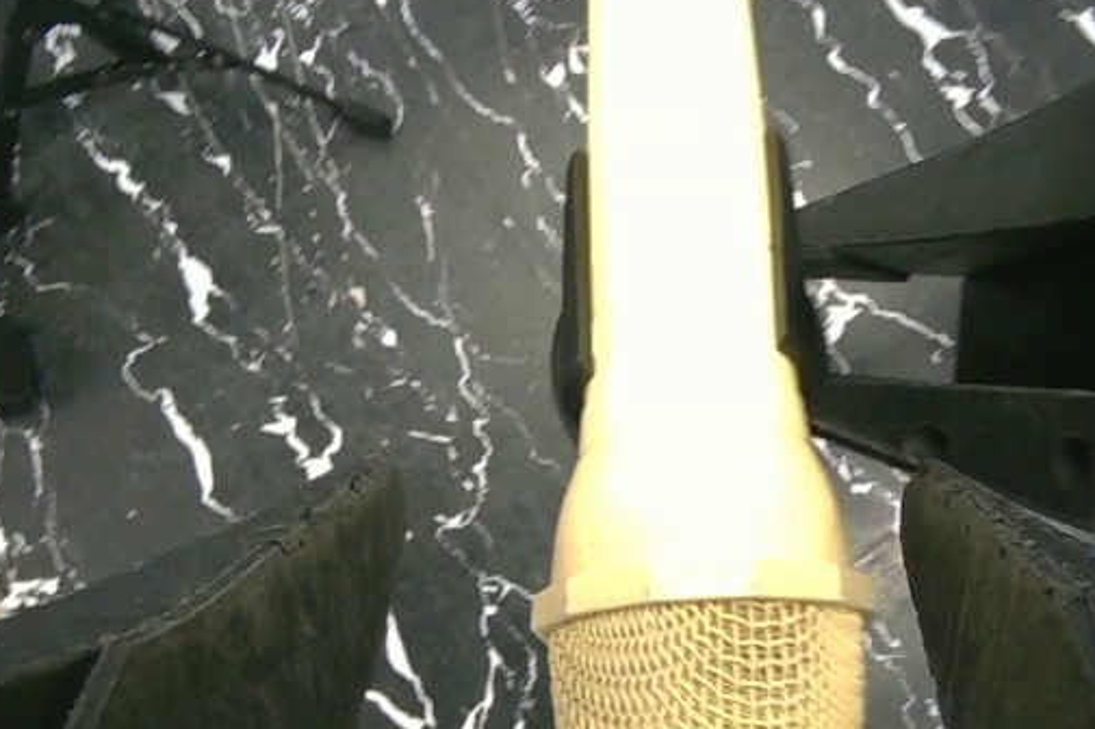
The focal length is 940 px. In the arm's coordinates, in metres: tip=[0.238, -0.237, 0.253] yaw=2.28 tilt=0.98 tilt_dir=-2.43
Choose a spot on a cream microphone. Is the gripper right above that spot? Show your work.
Cream microphone: pixel (703, 606)
Where the gripper would land: (648, 471)
Gap right in the picture ~ 0.006 m
Gap up in the picture ~ -0.016 m
Picture right, in the arm's axes = (cos(yaw), sin(yaw)) = (cos(2.28), sin(2.28)) = (-0.651, 0.759)
Picture up, in the arm's axes = (-sin(yaw), cos(yaw)) = (-0.759, -0.651)
Move = gap right * picture right + gap up * picture up = 0.006 * (-0.651, 0.759) + (-0.016) * (-0.759, -0.651) = (0.008, 0.015) m
New position = tip + move = (0.238, -0.237) + (0.008, 0.015) = (0.246, -0.222) m
Distance to move = sqrt(0.008**2 + 0.015**2) = 0.017 m
Lined up (within 0.02 m)? 0.017 < 0.02, so yes
